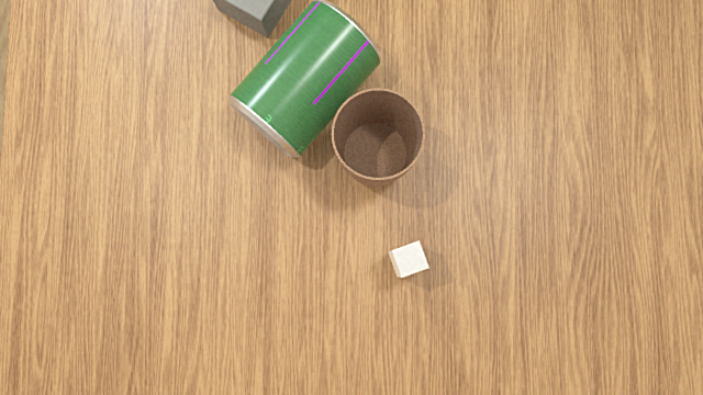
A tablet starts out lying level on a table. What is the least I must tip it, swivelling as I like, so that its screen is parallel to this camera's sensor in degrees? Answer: 6°
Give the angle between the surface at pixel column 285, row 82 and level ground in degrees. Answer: 2°
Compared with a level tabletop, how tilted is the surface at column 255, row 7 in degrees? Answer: 0°
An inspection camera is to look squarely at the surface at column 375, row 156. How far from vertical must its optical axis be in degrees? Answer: 0°
